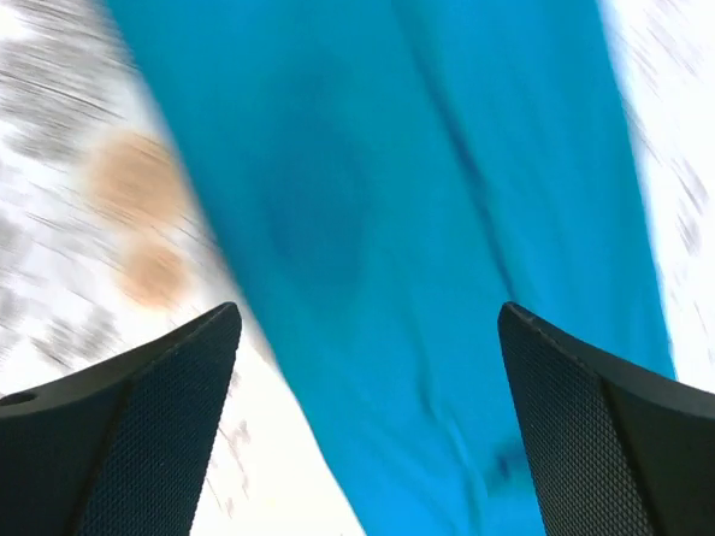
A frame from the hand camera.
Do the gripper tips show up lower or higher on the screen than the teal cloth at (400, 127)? lower
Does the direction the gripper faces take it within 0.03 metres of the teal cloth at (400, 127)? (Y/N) Y
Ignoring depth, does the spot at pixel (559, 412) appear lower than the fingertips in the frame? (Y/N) Y
